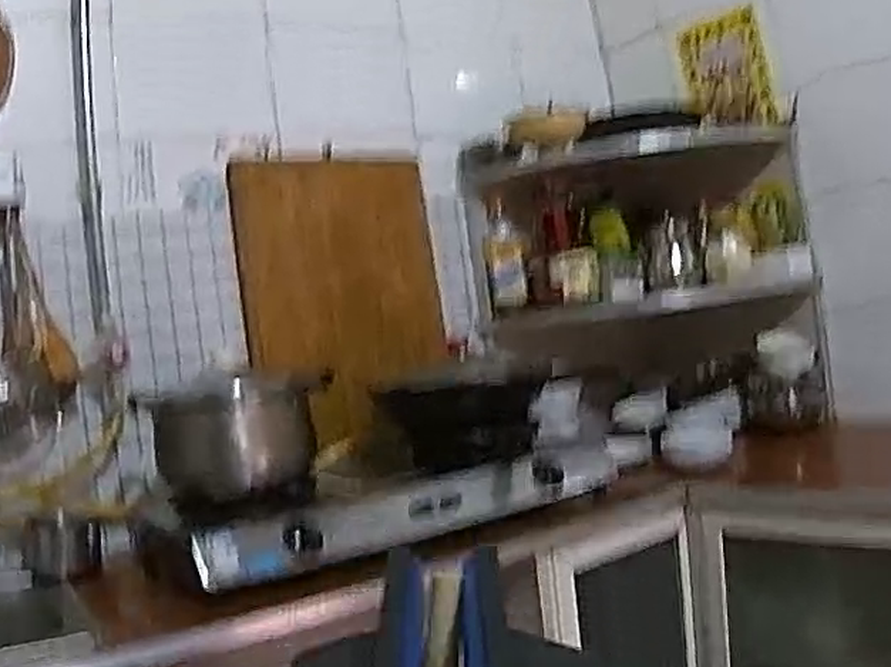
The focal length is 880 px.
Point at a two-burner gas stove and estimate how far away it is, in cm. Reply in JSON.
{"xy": [222, 548], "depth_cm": 105.8}
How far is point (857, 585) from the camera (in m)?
1.173
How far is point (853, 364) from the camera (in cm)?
172.7
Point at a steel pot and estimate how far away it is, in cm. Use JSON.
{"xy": [231, 431], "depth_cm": 120.6}
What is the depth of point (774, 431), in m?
1.750
